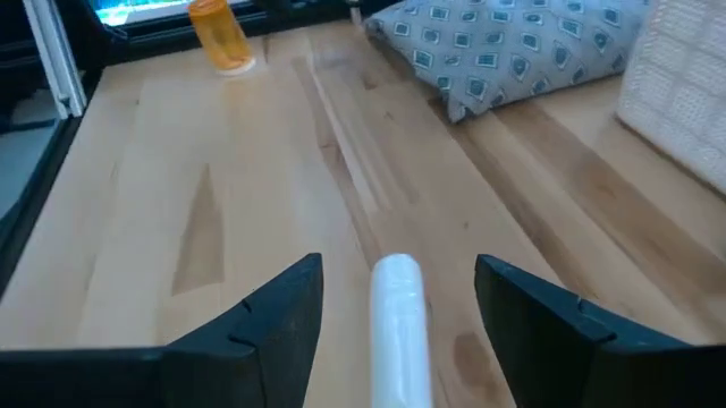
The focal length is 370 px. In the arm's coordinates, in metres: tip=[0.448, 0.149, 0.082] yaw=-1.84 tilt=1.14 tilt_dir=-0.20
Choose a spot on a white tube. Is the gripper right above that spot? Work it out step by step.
White tube: pixel (399, 341)
Spot straight below the gripper: (413, 358)
Offset right in the picture ~ -0.005 m
Offset up in the picture ~ 0.008 m
Picture right, in the arm's axes = (cos(yaw), sin(yaw)) = (cos(-1.84), sin(-1.84)) = (-0.266, -0.964)
Picture up, in the arm's axes = (-sin(yaw), cos(yaw)) = (0.964, -0.266)
Move = offset right * picture right + offset up * picture up = -0.005 * (-0.266, -0.964) + 0.008 * (0.964, -0.266) = (0.009, 0.003) m
Goal = tip + move = (0.448, 0.149) + (0.009, 0.003) = (0.457, 0.152) m
Distance to move = sqrt(0.009**2 + 0.003**2) = 0.009 m
Lined up (within 0.02 m)? 0.009 < 0.02, so yes
